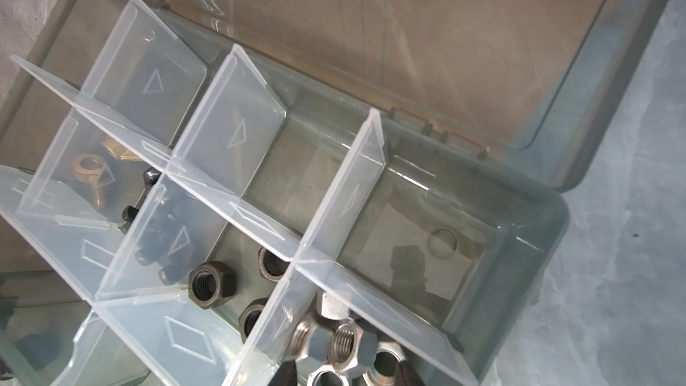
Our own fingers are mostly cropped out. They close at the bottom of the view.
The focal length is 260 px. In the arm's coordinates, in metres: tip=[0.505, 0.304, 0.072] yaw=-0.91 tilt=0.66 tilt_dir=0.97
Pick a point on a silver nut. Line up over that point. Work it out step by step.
Silver nut: pixel (352, 353)
Spot straight below the gripper: (356, 351)
Error right in the image ≈ -0.001 m
Error up in the image ≈ -0.002 m
Image right, in the arm's axes = (cos(yaw), sin(yaw)) = (cos(-0.91), sin(-0.91)) = (0.614, -0.790)
Image up, in the arm's axes = (-sin(yaw), cos(yaw)) = (0.790, 0.614)
Move = error right × image right + error up × image up = -0.001 × (0.614, -0.790) + (-0.002) × (0.790, 0.614) = (-0.002, 0.000) m
Target = tip + move = (0.505, 0.304) + (-0.002, 0.000) = (0.503, 0.304) m
Length of the move = √((-0.002)² + 0.000²) = 0.002 m
Lined up before moving (within 0.02 m)? 0.002 < 0.02, so yes
